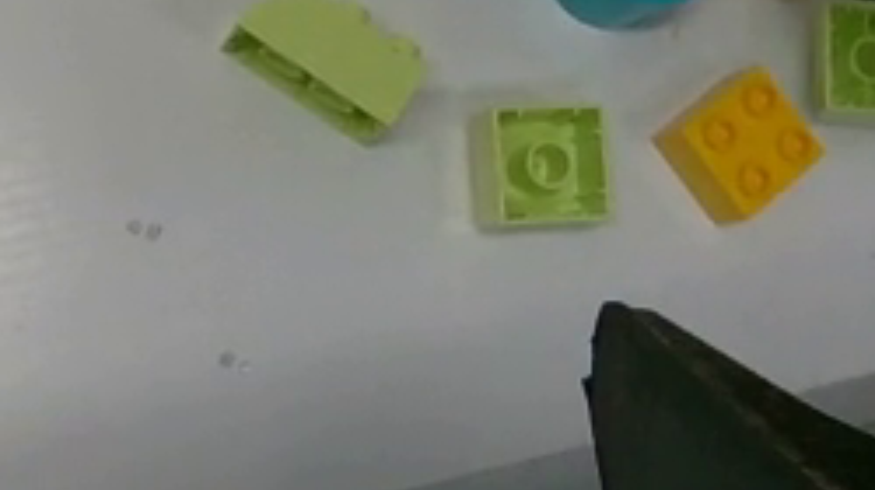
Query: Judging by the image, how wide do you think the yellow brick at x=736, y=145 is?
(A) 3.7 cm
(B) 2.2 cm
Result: A
